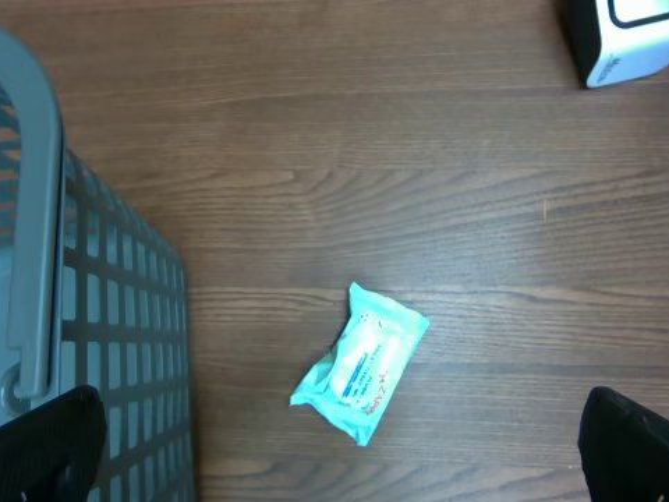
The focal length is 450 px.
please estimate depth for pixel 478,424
41.3 cm
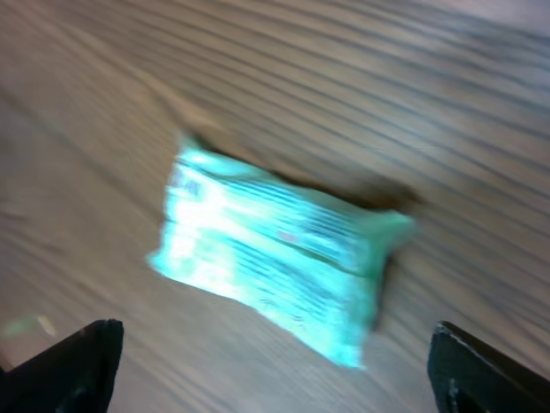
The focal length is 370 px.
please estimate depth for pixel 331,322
16.7 cm
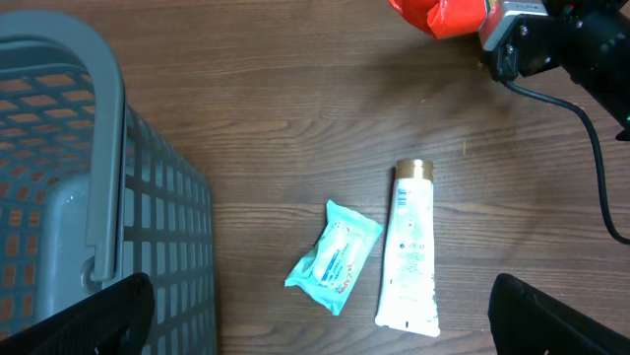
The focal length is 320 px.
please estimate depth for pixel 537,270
41.2 cm
